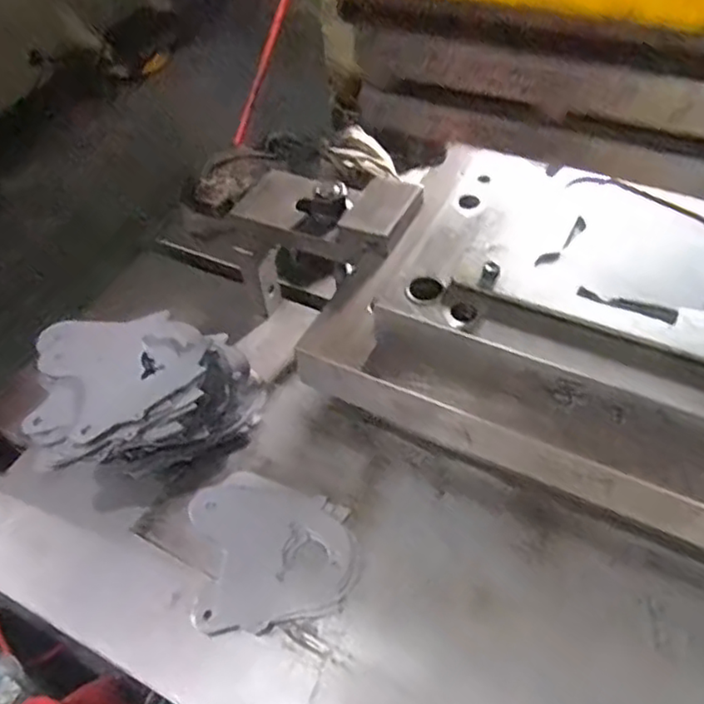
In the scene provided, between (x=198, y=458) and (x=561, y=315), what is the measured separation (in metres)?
0.367

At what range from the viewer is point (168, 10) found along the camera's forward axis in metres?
2.116

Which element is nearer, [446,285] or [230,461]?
[446,285]

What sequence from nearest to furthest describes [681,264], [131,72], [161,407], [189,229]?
[681,264], [161,407], [189,229], [131,72]

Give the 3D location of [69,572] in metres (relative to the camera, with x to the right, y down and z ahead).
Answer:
(-0.255, 0.199, 0.585)

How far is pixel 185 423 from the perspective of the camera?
579mm

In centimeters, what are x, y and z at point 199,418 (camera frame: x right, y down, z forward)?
(-13.8, 6.1, 58.8)

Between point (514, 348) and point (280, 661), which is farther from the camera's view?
point (280, 661)

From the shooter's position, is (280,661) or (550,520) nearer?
(280,661)

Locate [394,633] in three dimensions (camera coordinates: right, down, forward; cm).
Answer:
(3.4, 22.9, 52.8)

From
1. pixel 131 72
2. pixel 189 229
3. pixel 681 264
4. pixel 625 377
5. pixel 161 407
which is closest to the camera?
pixel 625 377

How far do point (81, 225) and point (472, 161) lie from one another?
47.38 inches

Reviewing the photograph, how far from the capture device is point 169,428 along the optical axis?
556 mm

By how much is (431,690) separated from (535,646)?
0.295 ft

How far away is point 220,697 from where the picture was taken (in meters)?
0.501

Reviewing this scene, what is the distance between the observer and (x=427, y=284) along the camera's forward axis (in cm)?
49.6

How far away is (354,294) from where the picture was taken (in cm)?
55.5

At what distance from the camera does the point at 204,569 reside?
0.562m

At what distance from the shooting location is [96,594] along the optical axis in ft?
1.866

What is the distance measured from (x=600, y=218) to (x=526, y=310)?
0.402ft

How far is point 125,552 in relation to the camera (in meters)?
0.588

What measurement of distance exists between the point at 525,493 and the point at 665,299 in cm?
21.8

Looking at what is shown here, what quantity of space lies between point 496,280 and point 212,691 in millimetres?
385
